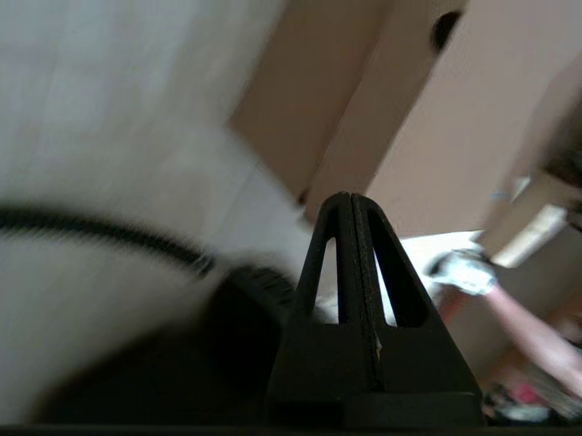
Operator: For this image, determine the depth of pixel (98, 72). Answer in centimetres.
Robot: 28.0
Operator: what is distance of pixel (324, 86) to the camera
Answer in centimetres.
Robot: 29.0
Operator: Estimate depth: pixel (154, 66). Answer in centimetres.
Robot: 30.2
